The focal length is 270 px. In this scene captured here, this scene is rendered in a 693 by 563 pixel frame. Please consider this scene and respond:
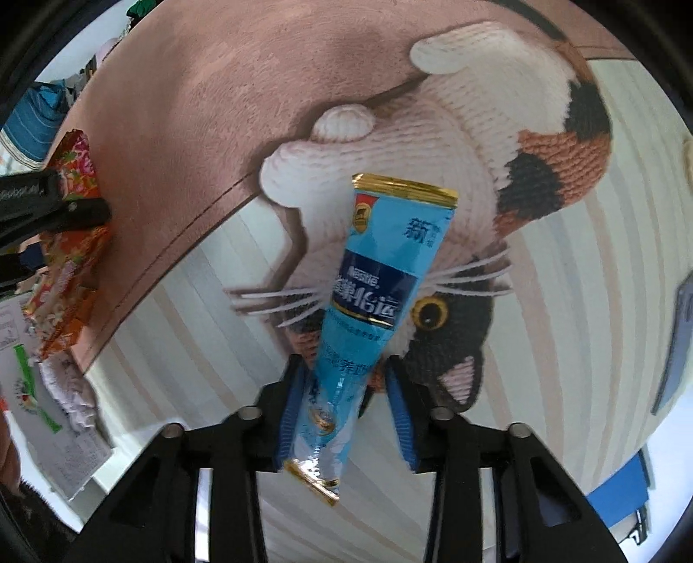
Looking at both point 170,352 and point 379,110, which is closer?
point 379,110

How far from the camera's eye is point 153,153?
0.371 feet

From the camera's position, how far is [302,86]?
0.324 feet

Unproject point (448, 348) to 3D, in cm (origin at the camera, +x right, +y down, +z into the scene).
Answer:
(5.2, 2.7, 12.4)

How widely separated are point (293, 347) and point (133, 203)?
13.6 cm

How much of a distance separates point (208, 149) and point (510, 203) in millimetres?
151

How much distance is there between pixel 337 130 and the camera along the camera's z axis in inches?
4.06

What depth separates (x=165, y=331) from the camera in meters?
0.142

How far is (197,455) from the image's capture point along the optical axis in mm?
62

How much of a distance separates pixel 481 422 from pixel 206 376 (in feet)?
0.563

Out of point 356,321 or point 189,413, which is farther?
point 189,413

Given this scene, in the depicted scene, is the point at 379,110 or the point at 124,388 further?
the point at 124,388

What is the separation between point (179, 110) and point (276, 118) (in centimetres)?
6.7

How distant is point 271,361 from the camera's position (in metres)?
0.136

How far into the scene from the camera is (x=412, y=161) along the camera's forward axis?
10.4cm

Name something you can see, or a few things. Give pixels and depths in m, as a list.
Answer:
- long blue Nestle pouch [377,285]: 0.099 m

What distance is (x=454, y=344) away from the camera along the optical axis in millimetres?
123

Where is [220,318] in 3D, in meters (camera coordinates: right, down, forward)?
(-0.066, 0.014, 0.133)
